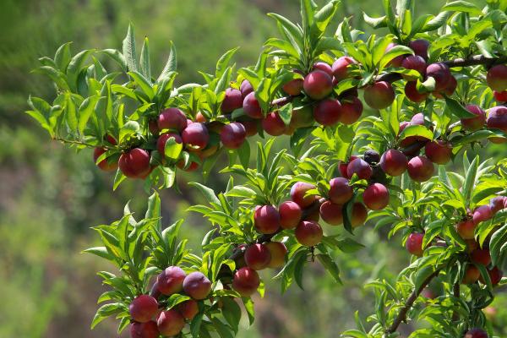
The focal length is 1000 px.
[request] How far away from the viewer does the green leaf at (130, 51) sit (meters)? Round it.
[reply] The green leaf at (130, 51) has a depth from the camera of 1.34 m.
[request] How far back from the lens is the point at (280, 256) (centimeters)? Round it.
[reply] The range from the camera to the point at (280, 256) is 137 cm.
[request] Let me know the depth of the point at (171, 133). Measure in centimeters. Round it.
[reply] The range from the camera to the point at (171, 133) is 127 cm.
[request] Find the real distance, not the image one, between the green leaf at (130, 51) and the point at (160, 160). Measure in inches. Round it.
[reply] The direct distance between the green leaf at (130, 51) and the point at (160, 160) works out to 6 in.
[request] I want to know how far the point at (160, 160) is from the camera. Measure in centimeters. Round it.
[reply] From where the picture was taken, the point at (160, 160) is about 128 cm away.
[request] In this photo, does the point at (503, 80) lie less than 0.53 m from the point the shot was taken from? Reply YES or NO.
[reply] NO
